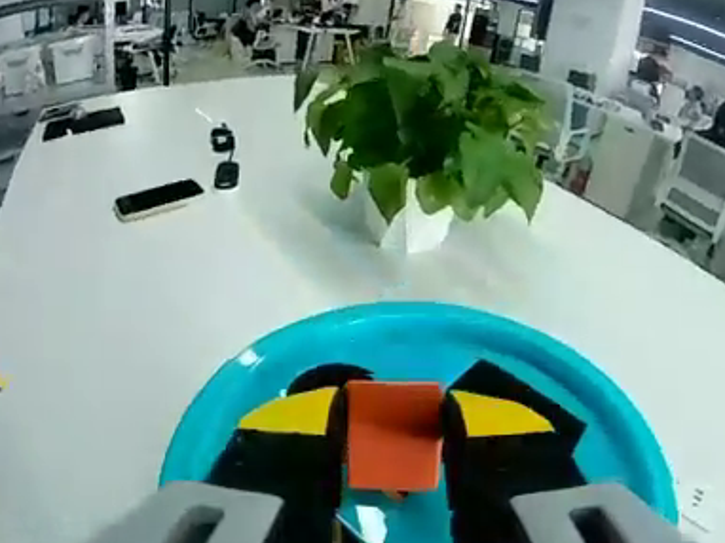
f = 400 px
- how far apart the orange block at (395, 435) and point (606, 42)
A) 225.6in
B) 461.3in
- A
- how far is it point (543, 23) to point (410, 293)
A) 348.9in
B) 226.5in
- B
- Point (606, 42) nearer to the lens than the orange block at (395, 435)?
A) No
B) Yes
- A
